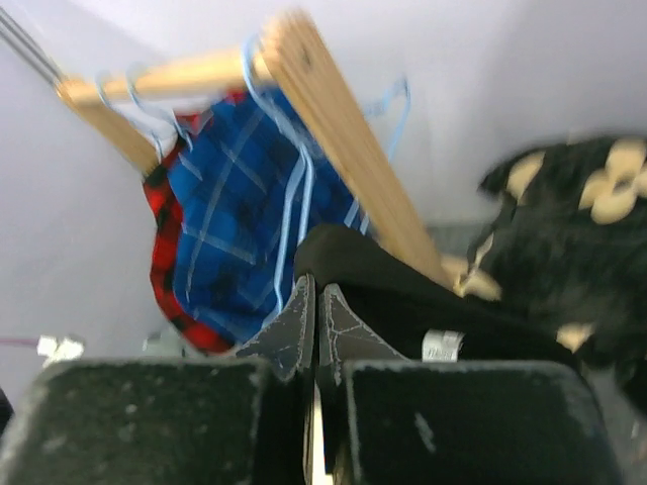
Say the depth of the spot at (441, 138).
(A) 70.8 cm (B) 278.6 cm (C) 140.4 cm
A
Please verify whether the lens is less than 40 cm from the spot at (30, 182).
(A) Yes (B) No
B
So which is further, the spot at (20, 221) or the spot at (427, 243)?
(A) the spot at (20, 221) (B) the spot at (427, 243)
A
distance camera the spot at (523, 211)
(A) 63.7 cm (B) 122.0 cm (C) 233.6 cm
A
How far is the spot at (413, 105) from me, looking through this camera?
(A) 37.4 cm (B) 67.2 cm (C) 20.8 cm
B
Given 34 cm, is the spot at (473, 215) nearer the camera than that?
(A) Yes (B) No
B
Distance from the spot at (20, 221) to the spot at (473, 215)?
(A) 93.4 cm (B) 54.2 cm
A
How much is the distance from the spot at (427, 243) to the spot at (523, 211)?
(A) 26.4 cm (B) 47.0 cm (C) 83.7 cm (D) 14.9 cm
A
